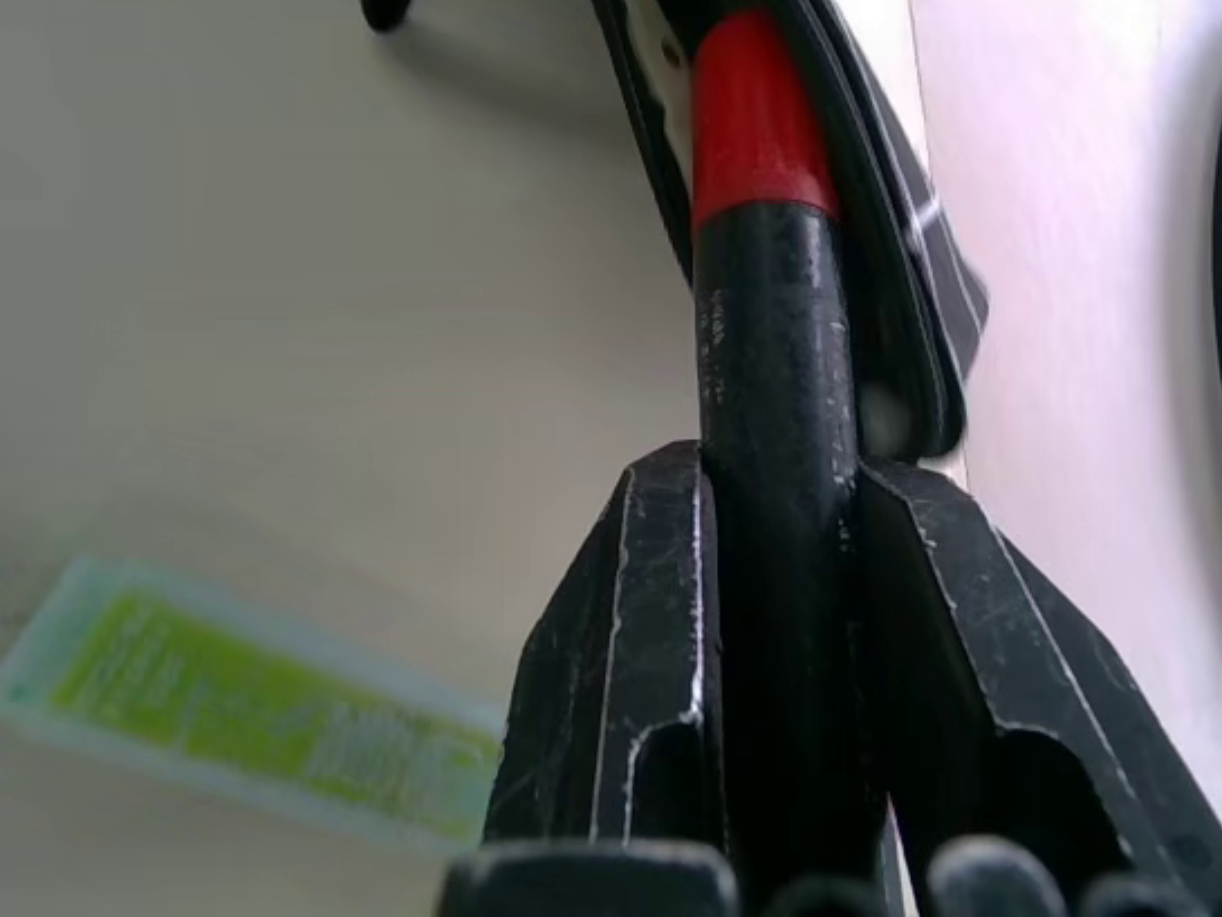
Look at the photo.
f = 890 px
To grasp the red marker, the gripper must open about 15 millimetres.
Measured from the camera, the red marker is 106 millimetres away.
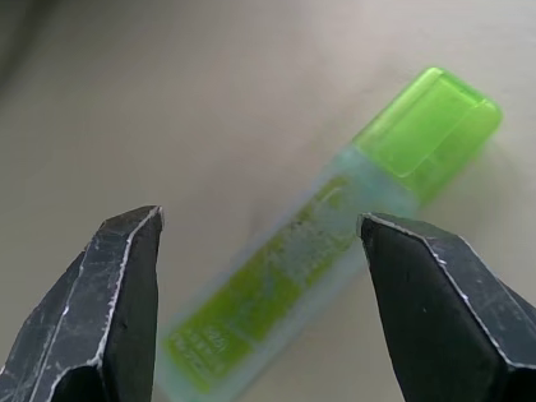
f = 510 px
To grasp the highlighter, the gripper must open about 22 millimetres.
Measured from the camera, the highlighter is 125 millimetres away.
